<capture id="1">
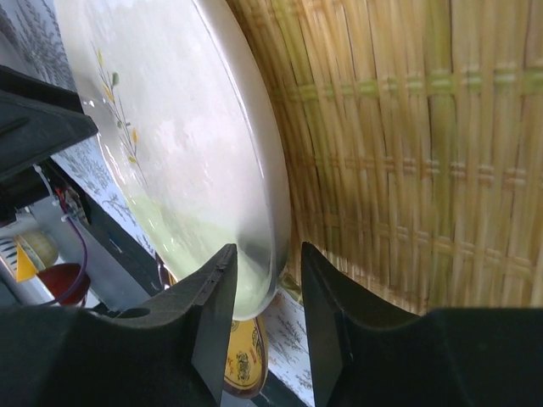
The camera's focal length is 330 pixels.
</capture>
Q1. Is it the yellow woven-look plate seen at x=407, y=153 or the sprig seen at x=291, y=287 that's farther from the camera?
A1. The sprig.

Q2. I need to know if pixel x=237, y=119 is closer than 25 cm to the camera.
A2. Yes.

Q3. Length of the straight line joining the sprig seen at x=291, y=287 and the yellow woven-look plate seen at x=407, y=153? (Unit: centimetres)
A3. 9.3 cm.

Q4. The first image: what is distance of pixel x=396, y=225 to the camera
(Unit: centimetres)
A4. 12.4 cm.

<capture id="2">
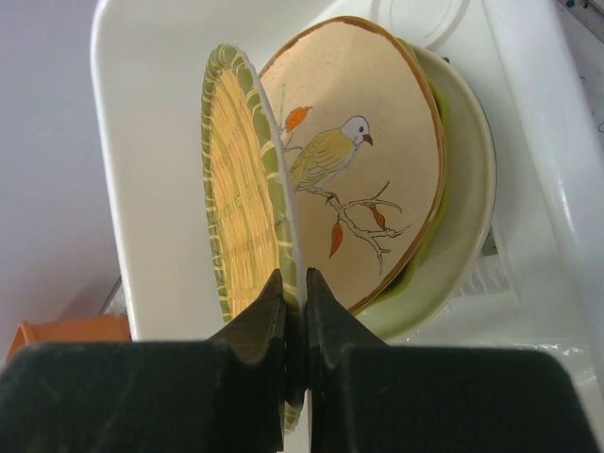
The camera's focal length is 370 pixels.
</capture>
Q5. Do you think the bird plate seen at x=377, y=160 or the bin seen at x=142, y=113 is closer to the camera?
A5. The bird plate.

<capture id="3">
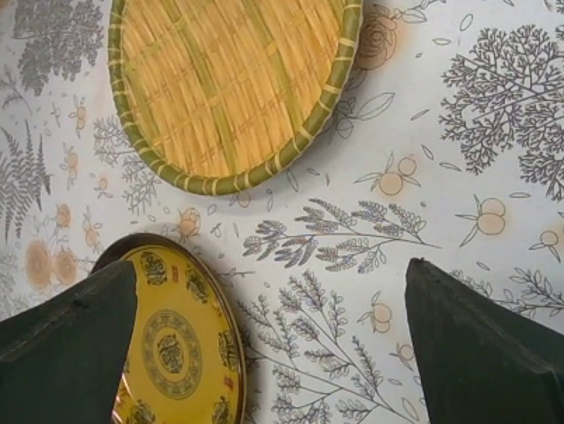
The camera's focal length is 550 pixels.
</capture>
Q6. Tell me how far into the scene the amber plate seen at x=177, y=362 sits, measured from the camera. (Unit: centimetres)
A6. 33.9 cm.

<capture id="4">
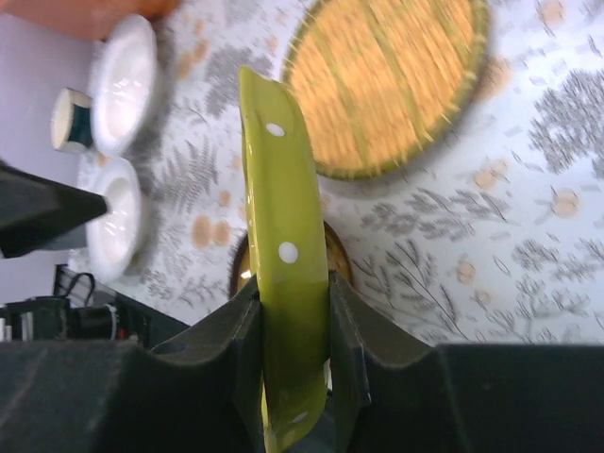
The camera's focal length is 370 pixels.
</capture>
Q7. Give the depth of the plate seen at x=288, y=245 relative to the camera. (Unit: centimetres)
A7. 11.7 cm.

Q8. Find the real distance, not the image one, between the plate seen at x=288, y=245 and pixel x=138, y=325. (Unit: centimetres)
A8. 49.3 cm.

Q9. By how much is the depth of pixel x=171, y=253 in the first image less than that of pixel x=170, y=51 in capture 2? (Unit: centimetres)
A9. 4.6 cm.

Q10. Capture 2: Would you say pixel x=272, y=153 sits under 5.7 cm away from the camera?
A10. No.

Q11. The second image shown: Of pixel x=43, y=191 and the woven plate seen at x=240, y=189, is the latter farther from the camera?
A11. No.

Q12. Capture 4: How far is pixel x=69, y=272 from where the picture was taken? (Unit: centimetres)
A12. 75.6 cm.

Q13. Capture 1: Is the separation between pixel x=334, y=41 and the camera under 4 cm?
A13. No.

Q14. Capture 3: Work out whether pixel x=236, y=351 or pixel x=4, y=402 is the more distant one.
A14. Pixel x=236, y=351.

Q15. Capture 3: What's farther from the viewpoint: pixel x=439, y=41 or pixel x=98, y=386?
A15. Pixel x=439, y=41.

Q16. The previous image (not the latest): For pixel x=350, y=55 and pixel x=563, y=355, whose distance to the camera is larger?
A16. Pixel x=350, y=55.

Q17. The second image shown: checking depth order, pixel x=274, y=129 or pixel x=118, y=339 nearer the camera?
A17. Pixel x=274, y=129.

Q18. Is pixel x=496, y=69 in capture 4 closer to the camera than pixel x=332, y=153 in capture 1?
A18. No.

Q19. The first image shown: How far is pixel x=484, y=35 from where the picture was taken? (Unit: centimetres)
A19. 7.8 cm.

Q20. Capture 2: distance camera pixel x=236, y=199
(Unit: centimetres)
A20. 21.1 cm.

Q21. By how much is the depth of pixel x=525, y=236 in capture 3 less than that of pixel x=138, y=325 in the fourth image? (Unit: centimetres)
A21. 31.4 cm.

